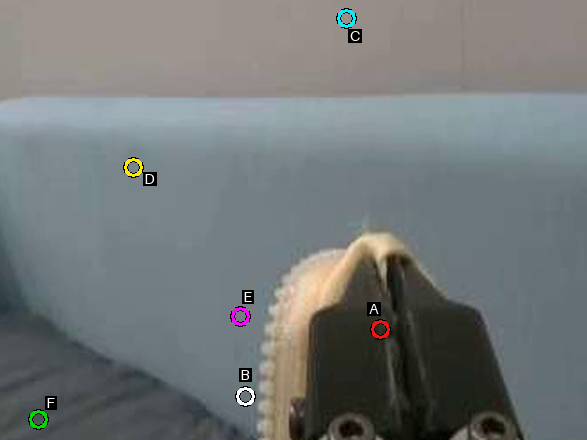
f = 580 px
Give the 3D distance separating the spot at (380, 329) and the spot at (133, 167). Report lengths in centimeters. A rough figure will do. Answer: They're about 91 cm apart.
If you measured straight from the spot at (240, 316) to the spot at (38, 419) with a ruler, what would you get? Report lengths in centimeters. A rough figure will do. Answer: Just about 37 cm.
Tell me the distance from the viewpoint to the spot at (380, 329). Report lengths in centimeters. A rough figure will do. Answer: 12 cm from the camera.
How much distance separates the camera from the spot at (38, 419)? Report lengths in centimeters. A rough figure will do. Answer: I'd say 94 cm.
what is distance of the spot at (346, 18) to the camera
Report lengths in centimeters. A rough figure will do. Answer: The depth is 81 cm.
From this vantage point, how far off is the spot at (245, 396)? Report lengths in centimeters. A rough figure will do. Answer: The spot at (245, 396) sits about 91 cm away.
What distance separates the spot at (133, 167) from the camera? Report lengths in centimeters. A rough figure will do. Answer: The camera is 98 cm from the spot at (133, 167).
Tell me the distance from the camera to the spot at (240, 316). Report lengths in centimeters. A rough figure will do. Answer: It's 88 cm away.
